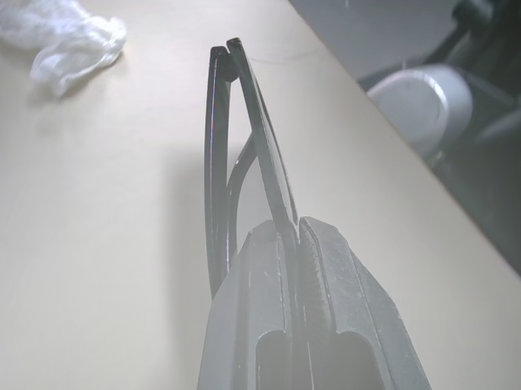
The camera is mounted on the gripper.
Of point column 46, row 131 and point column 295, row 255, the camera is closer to point column 295, row 255.
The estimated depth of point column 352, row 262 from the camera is 0.073 metres.
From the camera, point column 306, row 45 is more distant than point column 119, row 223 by 0.049 metres.
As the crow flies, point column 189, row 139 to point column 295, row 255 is 0.084 metres.
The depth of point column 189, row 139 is 0.146 metres.
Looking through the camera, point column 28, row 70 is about 0.153 metres away.
